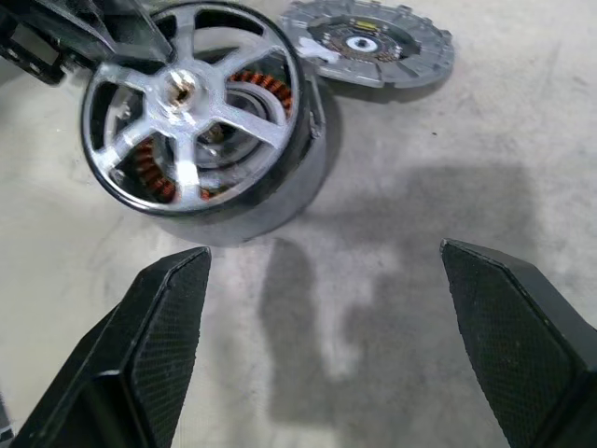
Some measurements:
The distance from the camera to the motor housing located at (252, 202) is 5 inches.
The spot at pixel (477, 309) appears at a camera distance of 3 inches.
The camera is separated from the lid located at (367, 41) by 7 inches.
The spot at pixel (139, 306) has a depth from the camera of 3 inches.
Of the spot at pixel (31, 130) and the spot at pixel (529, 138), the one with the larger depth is the spot at pixel (31, 130).
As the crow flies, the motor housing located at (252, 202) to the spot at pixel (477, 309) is 3 inches.
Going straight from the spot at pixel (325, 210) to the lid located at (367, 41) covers 4 inches.
